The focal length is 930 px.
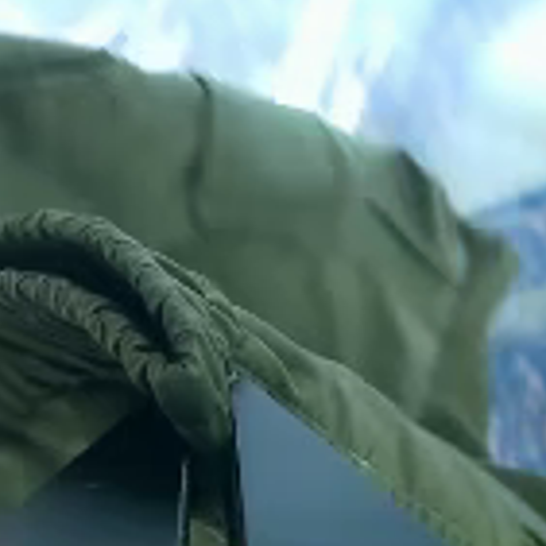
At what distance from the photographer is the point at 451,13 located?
60.3 centimetres

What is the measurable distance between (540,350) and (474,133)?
0.596 ft

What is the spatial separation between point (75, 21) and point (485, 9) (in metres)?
0.366

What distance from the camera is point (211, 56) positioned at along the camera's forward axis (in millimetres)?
427

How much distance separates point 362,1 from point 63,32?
0.221 m

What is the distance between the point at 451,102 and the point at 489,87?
58 millimetres

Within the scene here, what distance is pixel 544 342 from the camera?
711mm

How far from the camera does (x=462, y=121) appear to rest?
0.609 m

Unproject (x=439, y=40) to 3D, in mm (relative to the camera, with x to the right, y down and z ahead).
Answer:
(104, -146, 590)

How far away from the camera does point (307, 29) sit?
48.5 centimetres

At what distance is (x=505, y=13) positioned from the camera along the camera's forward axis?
26.18 inches

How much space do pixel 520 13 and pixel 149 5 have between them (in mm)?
378

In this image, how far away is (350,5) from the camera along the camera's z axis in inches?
20.26

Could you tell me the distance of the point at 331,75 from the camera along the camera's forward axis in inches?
19.63

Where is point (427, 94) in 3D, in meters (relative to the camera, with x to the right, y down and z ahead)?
(0.094, -0.109, 0.576)

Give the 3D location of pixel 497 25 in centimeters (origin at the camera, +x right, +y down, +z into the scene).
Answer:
(15.5, -17.2, 65.4)

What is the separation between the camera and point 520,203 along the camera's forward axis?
68.2cm
